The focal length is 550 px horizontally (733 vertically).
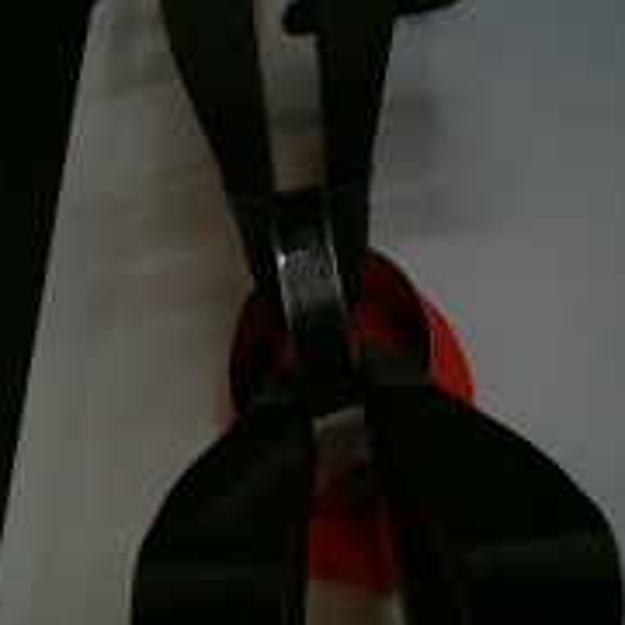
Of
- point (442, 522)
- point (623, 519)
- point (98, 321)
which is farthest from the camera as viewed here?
point (98, 321)

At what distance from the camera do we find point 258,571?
0.071 m

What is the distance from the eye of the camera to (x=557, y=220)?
184 millimetres

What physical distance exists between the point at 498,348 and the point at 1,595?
167 mm

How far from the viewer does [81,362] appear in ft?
0.627

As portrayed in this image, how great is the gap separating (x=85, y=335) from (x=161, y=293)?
30 mm

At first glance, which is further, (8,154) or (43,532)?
(8,154)

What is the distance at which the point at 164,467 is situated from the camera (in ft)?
0.571

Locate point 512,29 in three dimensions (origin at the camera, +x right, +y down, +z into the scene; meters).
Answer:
(0.078, -0.083, 0.213)

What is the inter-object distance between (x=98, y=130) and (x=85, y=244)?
0.042 meters

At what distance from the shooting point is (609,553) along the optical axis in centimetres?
7.1

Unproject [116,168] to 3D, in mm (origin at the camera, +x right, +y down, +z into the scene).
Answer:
(-79, -43, 218)

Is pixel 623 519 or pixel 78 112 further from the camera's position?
pixel 78 112

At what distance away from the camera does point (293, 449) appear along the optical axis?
0.101m

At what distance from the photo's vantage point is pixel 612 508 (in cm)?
15.2

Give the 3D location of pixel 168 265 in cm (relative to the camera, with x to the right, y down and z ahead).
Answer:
(-5.3, -1.3, 19.9)

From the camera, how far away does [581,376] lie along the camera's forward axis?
166 mm

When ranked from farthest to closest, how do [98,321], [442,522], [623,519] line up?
[98,321], [623,519], [442,522]

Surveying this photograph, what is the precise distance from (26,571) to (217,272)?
0.095 meters

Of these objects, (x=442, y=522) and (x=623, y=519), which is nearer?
(x=442, y=522)

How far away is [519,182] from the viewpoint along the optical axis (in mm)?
190

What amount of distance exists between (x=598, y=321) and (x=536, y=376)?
25 millimetres

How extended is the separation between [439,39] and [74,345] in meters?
0.164
